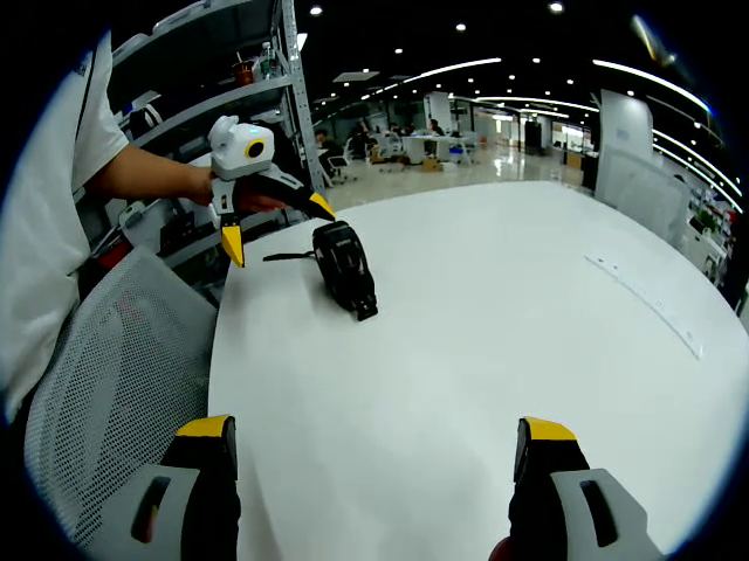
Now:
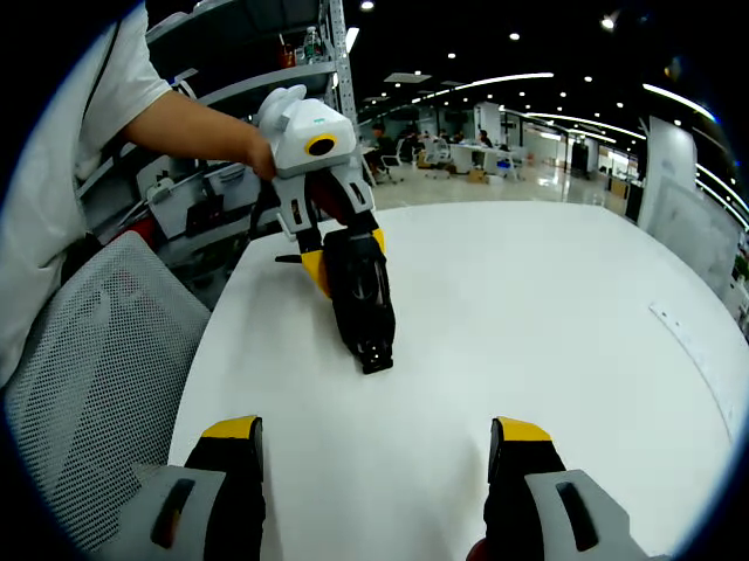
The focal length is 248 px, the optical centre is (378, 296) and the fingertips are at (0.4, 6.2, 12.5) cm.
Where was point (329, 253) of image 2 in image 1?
[317, 243]
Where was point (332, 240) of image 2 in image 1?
[323, 234]
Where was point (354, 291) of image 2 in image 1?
[341, 264]
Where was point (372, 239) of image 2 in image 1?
[349, 228]
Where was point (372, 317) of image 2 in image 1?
[357, 282]
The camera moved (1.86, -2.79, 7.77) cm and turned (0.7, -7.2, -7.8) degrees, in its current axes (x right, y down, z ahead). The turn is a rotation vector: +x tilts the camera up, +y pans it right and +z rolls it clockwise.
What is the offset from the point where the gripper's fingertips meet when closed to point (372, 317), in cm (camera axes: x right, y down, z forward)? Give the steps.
In image 1: (357, 282)
Lens distortion: small
With the camera's turn undone = (357, 282) rotated by (-0.7, 7.2, 7.8) degrees = (390, 284)
Shift in y = 284 - 317 = -33 px
Pixels from centre = 284 - 296 = -12 px
Depth = (focal length * move down - pixels from centre * move ahead) / shift = (248 * (-2.79) - (-12) * 7.77) / (-33) = (-691.92 - (-93.24)) / (-33) = -598.68 / (-33) = 18.1 cm
Right of the camera = (x - centre x) * depth / focal length = (372 - 378) * 18.1 / 248 = -0.4 cm
Down from the camera = (y - centre y) * depth / focal length = (317 - 296) * 18.1 / 248 = 1.5 cm
From the fingertips = (right, down, depth) - fingertips = (-0.4, 1.5, 18.1) - (0.4, 6.2, 12.5) = (-0.8, -4.7, 5.6) cm
Between the fingers? no
